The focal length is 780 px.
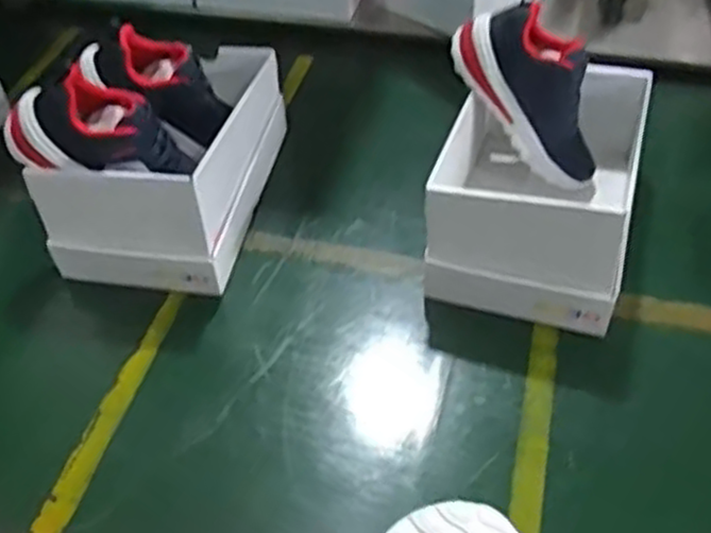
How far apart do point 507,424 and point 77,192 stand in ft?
1.437

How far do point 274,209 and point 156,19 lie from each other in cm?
46.3

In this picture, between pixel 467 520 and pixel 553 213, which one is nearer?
pixel 467 520

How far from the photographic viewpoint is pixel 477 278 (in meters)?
0.725

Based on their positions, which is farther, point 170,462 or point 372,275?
point 372,275

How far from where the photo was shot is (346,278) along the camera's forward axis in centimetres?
76.7

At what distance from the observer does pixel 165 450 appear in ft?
2.108

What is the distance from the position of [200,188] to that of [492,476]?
349 mm

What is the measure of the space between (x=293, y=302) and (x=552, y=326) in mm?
241

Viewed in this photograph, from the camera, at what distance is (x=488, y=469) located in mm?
618

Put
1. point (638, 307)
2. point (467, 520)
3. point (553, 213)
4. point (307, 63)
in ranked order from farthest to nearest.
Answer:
point (307, 63)
point (553, 213)
point (638, 307)
point (467, 520)

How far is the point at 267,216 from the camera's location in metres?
0.845

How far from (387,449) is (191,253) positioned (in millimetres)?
258

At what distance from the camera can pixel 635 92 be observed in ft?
2.639

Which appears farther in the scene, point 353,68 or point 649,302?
point 353,68

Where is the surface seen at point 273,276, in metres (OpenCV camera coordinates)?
(-0.081, 0.010, 0.771)

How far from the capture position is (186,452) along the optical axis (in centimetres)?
64.1

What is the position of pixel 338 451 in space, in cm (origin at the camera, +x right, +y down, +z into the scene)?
(-1.4, 15.1, 63.4)

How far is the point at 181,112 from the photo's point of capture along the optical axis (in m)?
0.819

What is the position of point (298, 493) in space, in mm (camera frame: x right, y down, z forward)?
(-45, 178, 608)

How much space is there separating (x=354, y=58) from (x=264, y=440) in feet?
2.001

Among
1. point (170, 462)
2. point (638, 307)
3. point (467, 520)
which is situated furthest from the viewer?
point (638, 307)

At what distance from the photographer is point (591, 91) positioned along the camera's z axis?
2.683 ft
